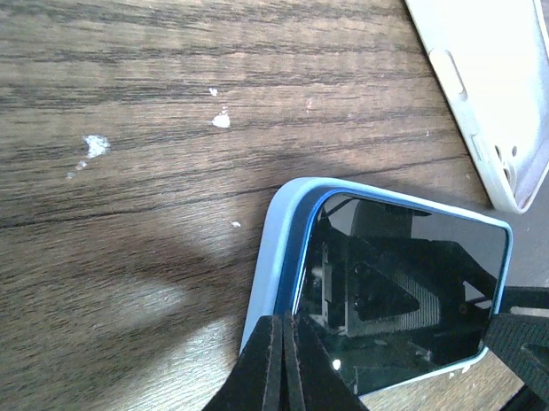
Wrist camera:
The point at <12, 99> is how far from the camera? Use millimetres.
About 73 mm.
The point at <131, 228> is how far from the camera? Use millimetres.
About 88 mm.
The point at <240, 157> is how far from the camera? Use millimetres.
About 103 mm.
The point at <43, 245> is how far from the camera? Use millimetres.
About 79 mm.
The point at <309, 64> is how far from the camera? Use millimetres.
About 112 mm.
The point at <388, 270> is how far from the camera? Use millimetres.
About 120 mm.
